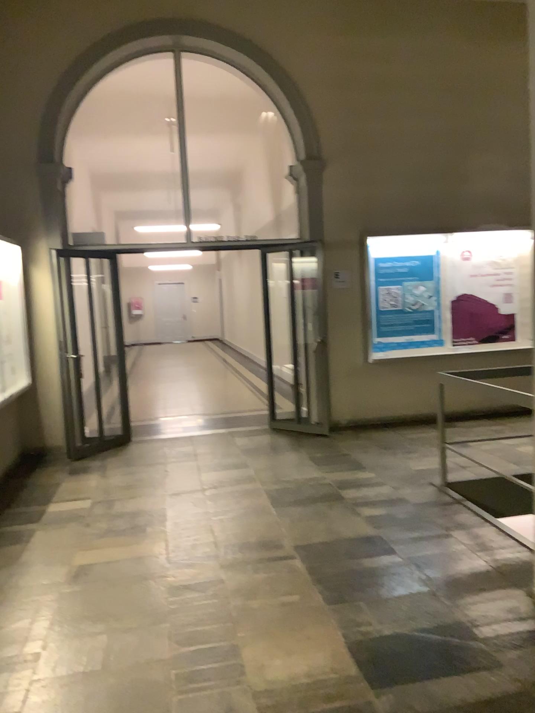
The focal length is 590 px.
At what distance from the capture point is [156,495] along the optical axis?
4738 millimetres

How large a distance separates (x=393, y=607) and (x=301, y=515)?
4.35ft

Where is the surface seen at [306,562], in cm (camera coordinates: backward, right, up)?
(-345, 23, -124)

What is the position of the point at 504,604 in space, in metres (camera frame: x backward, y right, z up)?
(-2.90, 1.16, -1.25)

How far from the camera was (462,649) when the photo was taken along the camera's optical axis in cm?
256

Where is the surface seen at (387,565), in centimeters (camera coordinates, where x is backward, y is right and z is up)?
(-337, 69, -123)

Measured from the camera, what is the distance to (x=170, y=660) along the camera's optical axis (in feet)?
8.51

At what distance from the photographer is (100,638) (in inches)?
110

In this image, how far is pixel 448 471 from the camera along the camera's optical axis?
487 centimetres

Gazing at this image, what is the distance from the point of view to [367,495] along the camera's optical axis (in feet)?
14.8

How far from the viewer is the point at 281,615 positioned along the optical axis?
114 inches

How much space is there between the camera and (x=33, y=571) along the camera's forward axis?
11.5 ft

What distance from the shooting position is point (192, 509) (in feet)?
14.4

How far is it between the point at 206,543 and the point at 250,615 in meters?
0.94
